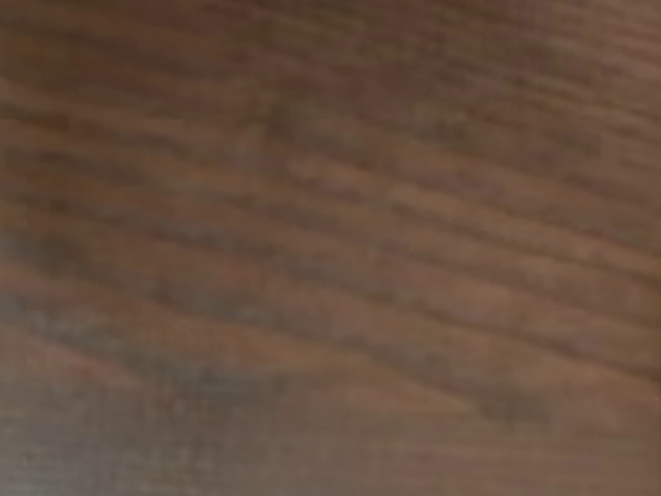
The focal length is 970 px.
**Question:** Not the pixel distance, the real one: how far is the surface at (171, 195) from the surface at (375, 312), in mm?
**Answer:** 62

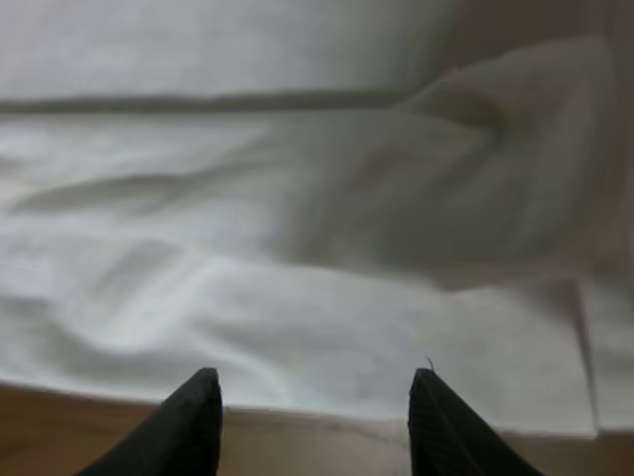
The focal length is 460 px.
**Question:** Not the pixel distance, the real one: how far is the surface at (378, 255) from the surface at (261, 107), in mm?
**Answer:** 56

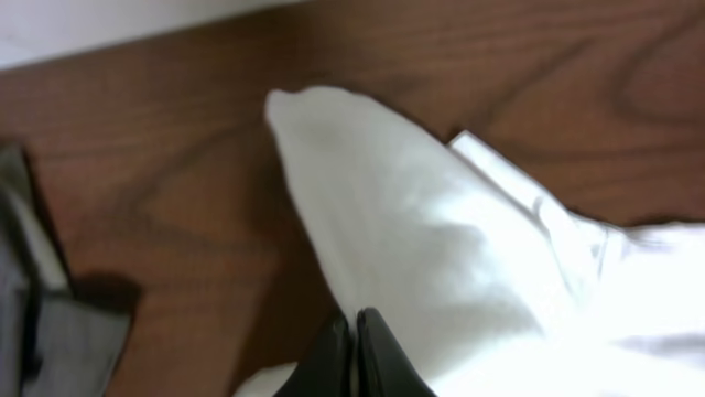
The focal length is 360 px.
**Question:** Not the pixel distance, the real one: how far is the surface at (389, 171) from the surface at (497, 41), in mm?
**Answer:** 109

